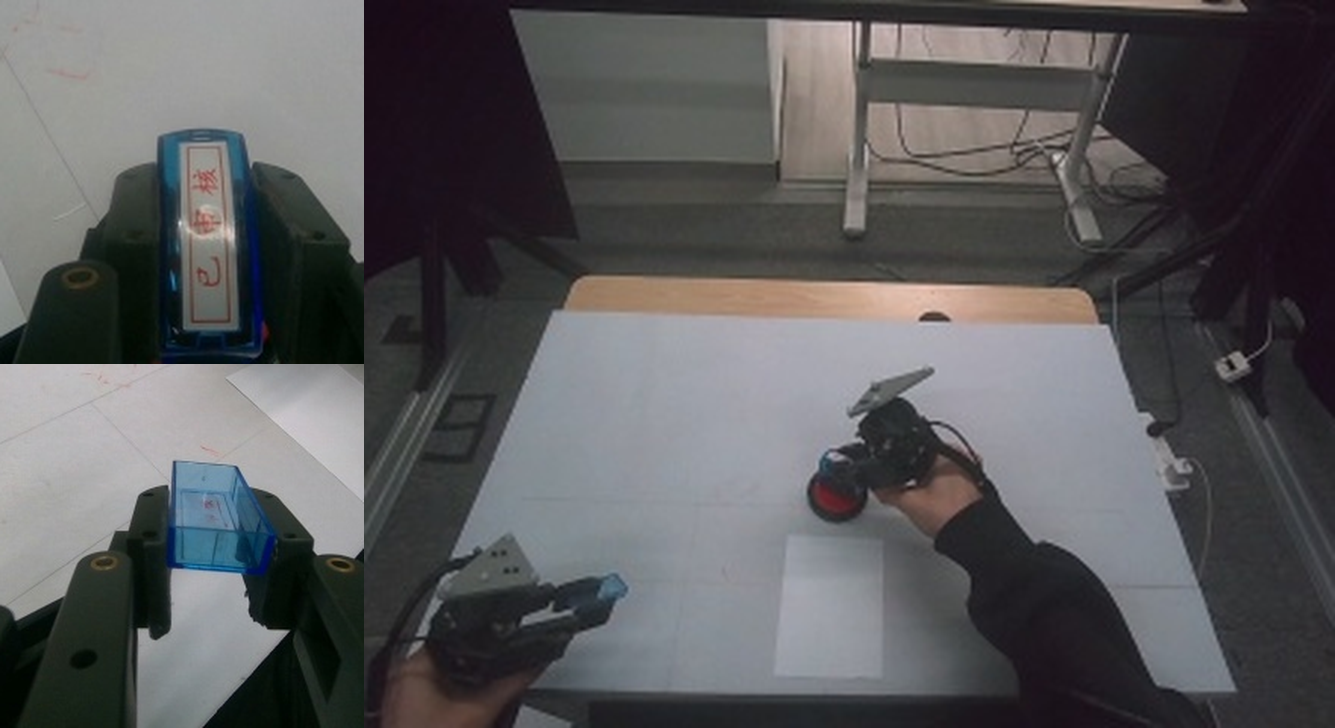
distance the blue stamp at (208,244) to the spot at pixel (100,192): 8.8 cm
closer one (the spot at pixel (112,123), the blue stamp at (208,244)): the blue stamp at (208,244)
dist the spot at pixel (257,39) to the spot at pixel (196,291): 13.4 cm
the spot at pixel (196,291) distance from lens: 8.6 cm
